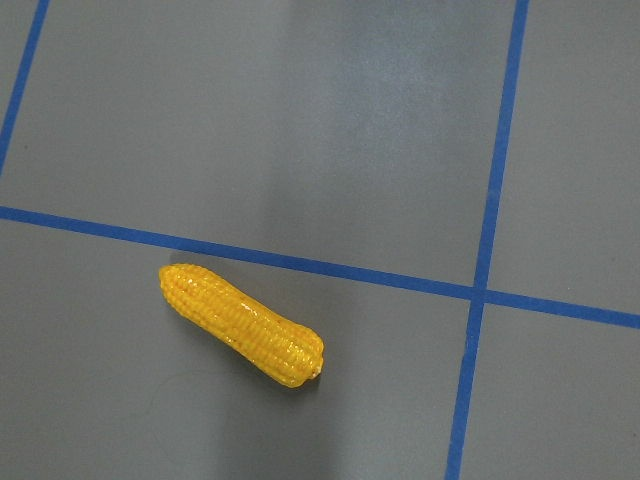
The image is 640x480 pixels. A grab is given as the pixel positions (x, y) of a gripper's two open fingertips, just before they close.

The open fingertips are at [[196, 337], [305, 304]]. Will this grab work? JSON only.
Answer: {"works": true}

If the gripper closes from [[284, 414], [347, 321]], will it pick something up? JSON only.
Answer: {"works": false, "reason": "off_balance"}

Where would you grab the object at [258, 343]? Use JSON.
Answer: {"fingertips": [[222, 350], [261, 284]]}

